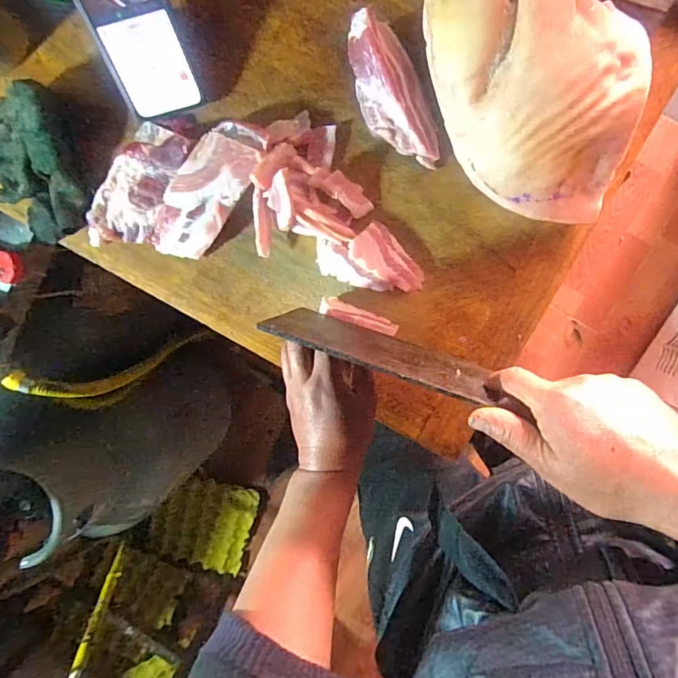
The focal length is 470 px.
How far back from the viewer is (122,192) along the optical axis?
51.9cm

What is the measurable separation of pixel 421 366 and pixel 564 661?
217mm

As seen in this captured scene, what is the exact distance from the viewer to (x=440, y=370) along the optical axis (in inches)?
15.87

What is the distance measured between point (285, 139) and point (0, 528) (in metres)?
0.859

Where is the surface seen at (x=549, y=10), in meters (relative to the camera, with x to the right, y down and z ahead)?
(0.178, -0.278, 0.366)

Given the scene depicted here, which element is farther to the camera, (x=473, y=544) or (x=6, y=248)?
(x=6, y=248)

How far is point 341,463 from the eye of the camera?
45.3cm

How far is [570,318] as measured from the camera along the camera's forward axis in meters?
1.238

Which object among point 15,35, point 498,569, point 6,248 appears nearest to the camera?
point 498,569

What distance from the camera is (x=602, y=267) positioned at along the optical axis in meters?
1.213

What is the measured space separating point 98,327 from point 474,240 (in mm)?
682

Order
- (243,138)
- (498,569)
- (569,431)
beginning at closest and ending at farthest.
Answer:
(569,431) → (498,569) → (243,138)

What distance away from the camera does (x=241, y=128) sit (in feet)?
1.563

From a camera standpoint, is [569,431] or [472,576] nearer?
[569,431]

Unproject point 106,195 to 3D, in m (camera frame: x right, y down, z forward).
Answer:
(-0.248, -0.157, 0.524)

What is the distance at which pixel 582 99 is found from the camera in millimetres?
383

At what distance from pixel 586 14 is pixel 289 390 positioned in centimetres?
43.6

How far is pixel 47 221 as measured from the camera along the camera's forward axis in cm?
54.9

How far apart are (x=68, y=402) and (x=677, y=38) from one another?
1.047m

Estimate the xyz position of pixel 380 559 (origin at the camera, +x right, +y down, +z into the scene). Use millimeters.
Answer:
(50, 248, 561)

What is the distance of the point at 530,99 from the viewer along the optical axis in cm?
38.5

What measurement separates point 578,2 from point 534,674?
0.486 m
